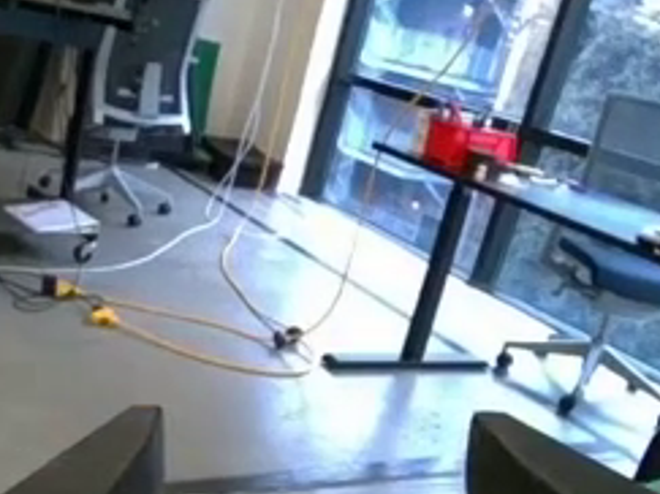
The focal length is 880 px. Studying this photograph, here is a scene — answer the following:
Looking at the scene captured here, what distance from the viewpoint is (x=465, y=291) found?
13.739 feet

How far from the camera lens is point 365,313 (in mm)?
3526

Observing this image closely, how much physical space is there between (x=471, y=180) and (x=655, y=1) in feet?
5.855

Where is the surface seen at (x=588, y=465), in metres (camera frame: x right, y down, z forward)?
(0.025, 0.022, 0.090)

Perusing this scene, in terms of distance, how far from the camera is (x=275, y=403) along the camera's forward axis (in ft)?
8.406

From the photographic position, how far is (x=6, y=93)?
3.845 meters

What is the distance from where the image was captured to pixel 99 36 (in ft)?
10.234

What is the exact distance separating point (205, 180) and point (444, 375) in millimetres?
2245

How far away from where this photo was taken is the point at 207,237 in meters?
3.967

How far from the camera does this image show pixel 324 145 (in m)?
5.033

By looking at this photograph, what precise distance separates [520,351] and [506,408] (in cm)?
57.9

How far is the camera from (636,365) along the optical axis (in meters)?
3.593

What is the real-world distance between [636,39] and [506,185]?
66.17 inches

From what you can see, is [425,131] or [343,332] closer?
[425,131]

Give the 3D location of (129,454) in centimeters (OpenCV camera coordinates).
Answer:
(-2.0, 2.1, 8.7)

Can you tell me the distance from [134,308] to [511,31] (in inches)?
91.47

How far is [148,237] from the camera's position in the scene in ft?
12.257

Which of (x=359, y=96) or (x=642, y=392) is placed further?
(x=359, y=96)

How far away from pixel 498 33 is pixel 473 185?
79.40 inches

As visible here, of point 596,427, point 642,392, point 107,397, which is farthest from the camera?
point 642,392

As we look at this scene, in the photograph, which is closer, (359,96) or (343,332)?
(343,332)

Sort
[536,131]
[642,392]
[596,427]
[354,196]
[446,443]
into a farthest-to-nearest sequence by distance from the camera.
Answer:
1. [354,196]
2. [536,131]
3. [642,392]
4. [596,427]
5. [446,443]

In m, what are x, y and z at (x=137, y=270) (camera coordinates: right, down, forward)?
(-0.744, 0.089, 3.320)
